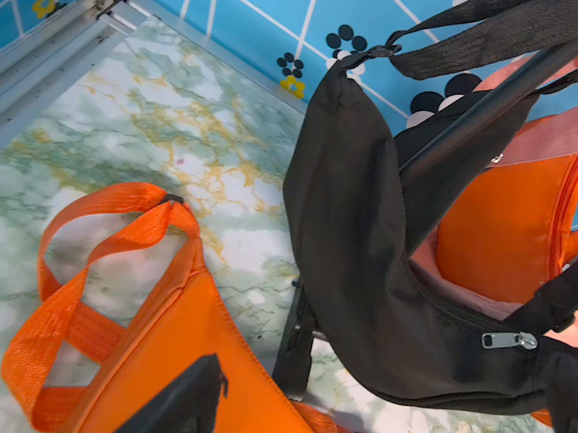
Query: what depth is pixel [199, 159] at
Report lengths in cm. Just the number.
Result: 40.2
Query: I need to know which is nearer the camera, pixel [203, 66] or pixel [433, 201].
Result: pixel [433, 201]
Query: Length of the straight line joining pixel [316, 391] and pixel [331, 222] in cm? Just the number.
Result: 17.3
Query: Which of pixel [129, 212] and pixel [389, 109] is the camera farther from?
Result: pixel [389, 109]
